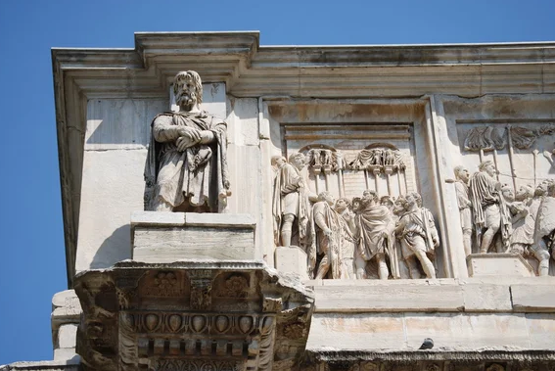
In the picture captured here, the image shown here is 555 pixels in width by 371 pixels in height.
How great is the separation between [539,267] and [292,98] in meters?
3.34

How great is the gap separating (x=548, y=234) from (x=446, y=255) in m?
1.11

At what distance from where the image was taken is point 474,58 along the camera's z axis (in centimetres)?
1693

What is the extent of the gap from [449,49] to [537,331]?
377cm

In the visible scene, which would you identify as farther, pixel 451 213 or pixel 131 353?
pixel 451 213

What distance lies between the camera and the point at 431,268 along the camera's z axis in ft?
50.2

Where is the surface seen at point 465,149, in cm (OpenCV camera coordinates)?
(205, -40, 1656)

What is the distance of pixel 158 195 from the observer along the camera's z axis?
14.5 meters

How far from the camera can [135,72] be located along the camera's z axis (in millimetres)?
16719

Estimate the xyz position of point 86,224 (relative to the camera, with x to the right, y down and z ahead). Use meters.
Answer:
(-1.96, 0.40, 15.53)

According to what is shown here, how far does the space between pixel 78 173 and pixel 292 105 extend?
293 centimetres

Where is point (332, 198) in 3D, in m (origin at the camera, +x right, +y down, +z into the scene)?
(0.58, 0.13, 15.94)

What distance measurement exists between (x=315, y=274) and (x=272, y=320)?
232 cm

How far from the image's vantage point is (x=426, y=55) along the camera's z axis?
16.9m

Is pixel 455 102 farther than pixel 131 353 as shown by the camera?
Yes

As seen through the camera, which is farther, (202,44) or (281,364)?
(202,44)

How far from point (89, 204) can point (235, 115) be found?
192 cm

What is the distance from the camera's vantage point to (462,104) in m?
16.9

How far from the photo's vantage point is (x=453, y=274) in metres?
15.2

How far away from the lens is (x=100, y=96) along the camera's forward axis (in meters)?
16.8

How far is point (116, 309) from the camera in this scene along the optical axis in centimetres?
1304
